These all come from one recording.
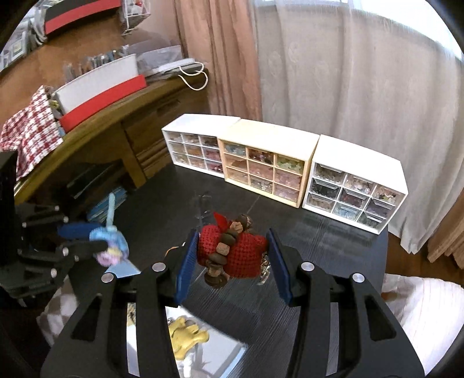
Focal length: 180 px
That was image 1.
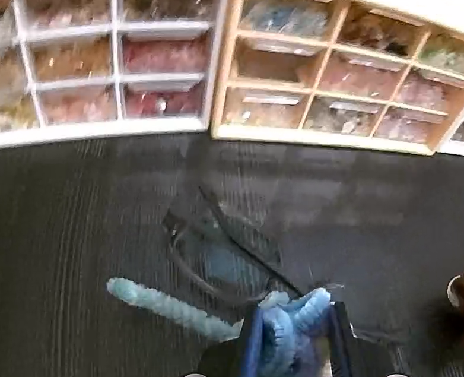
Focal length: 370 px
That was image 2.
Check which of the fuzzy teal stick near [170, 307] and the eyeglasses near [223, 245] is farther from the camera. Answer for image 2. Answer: eyeglasses
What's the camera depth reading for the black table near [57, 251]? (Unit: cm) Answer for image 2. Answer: 18.4
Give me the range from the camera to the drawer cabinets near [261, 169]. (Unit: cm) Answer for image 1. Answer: 34.2
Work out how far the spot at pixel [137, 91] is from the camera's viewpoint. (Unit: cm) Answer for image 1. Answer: 40.1
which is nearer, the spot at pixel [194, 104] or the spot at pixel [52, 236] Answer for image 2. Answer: spot at pixel [52, 236]
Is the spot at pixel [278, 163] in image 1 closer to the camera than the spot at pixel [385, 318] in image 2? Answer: no
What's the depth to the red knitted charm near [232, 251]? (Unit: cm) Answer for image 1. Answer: 10.4
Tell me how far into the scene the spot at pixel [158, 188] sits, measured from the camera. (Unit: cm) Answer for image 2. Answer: 21.8
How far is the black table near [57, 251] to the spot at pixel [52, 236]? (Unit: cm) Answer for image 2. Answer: 1.0
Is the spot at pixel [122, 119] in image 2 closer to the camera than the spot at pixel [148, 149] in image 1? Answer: yes
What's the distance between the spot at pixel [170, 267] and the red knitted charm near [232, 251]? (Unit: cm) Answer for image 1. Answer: 4.0
